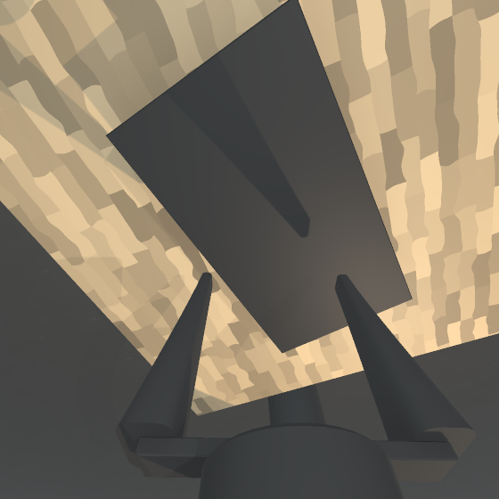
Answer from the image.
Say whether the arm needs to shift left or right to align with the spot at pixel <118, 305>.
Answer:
left
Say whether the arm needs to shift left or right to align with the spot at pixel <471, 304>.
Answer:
right
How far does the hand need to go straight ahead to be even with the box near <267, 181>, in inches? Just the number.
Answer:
1.1
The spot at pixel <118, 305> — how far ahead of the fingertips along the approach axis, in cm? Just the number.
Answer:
5.7
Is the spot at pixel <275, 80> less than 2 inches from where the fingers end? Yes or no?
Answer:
No
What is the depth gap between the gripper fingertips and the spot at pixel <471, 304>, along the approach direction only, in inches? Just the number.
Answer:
2.9
